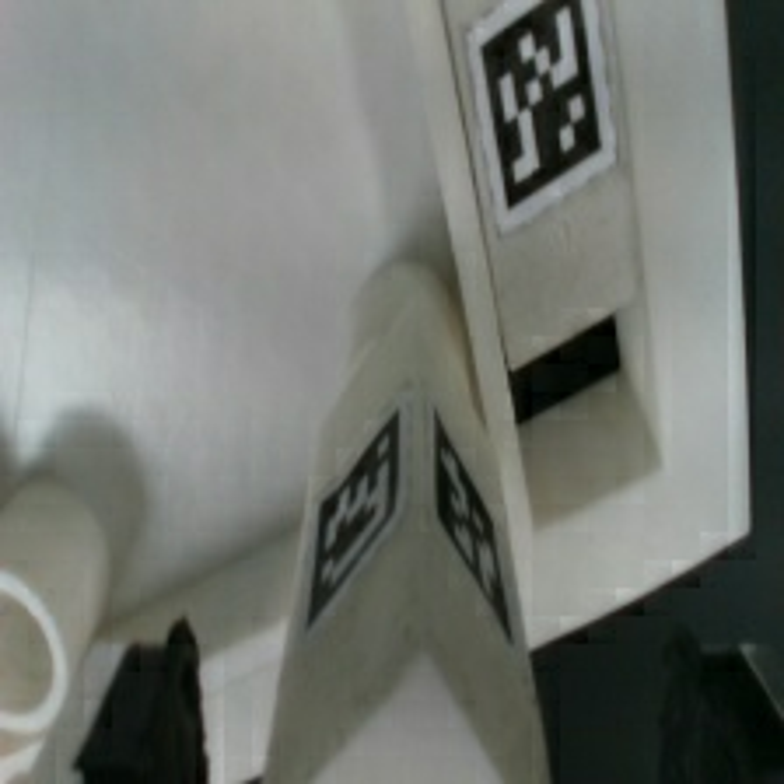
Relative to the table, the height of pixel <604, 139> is 0.027 m.
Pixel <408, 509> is 0.071 m above the table.
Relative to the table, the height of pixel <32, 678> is 0.019 m.
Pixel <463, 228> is 0.026 m above the table.
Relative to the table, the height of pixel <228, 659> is 0.023 m.
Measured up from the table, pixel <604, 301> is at 0.027 m.
